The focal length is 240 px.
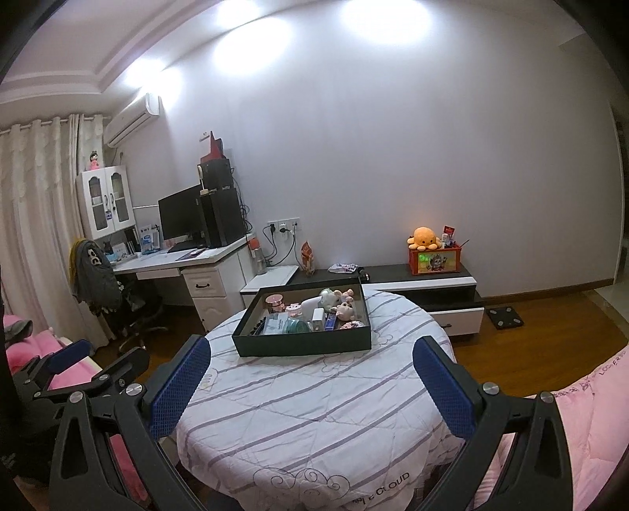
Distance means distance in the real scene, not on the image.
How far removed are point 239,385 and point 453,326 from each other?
130.1 centimetres

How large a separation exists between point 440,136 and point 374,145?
46.3 centimetres

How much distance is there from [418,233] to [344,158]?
2.200 feet

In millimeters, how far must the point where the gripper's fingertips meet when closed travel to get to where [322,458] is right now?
236

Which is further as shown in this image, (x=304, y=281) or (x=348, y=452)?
(x=304, y=281)

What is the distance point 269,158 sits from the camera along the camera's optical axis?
5.146 ft

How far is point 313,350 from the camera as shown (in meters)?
0.45

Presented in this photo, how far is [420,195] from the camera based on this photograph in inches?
56.07

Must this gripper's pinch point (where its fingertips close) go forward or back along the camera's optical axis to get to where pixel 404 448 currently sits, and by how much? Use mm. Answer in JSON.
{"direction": "forward", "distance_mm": 104}

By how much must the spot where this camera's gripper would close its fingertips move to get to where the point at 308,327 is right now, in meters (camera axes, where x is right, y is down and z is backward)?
(-0.005, 0.083, -0.363)

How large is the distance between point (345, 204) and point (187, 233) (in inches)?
48.89

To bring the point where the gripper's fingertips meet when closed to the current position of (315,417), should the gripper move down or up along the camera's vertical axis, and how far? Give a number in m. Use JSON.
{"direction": "down", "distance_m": 0.182}

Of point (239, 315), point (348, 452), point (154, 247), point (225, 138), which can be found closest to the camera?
point (348, 452)

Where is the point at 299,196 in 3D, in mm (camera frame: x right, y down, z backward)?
(-70, -501, -1622)

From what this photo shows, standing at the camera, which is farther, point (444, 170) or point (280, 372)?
point (444, 170)

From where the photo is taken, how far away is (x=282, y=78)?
4.351ft

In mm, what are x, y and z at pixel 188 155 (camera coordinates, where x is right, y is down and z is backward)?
(-1022, -964, -1695)

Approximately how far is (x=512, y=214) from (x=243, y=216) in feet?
6.64

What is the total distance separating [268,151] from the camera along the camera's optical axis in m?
1.55

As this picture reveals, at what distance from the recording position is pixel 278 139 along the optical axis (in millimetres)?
1506

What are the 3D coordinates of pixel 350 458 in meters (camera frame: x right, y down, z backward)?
(0.052, 0.240, -0.236)

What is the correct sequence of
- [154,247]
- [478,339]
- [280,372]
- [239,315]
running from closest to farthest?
1. [280,372]
2. [239,315]
3. [478,339]
4. [154,247]

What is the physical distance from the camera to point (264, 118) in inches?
57.79

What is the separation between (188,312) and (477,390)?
2601 millimetres

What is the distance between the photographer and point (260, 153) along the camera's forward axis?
1.57 metres

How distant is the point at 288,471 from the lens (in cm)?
22.9

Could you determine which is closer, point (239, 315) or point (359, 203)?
point (239, 315)
